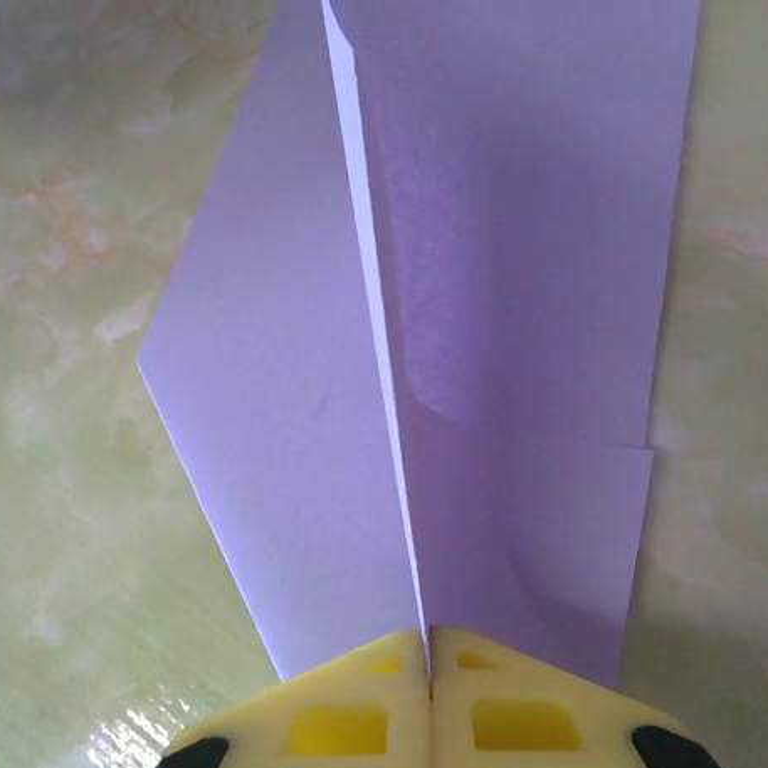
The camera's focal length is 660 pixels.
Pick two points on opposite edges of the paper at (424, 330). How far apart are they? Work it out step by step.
True size: about 9.8 cm
Edges: (160, 303), (652, 354)
Size in the image = sqrt((652 - 160)^2 + (354 - 303)^2) = 495 px
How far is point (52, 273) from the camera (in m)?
0.15
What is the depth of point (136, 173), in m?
0.15
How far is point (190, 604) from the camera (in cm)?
11.4
